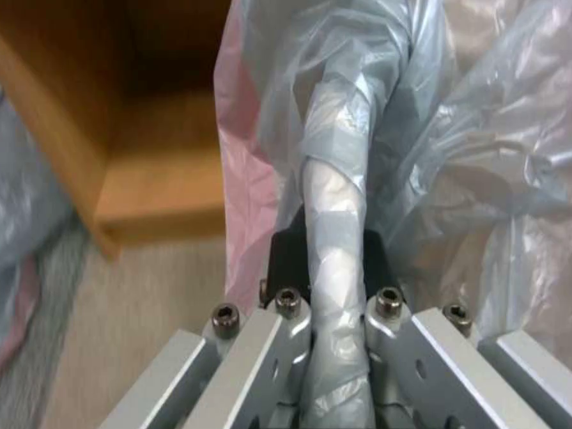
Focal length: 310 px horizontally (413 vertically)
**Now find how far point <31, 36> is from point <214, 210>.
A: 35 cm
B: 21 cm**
B

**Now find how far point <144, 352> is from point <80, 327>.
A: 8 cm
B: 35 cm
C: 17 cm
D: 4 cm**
A

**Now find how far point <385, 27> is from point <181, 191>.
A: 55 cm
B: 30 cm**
B

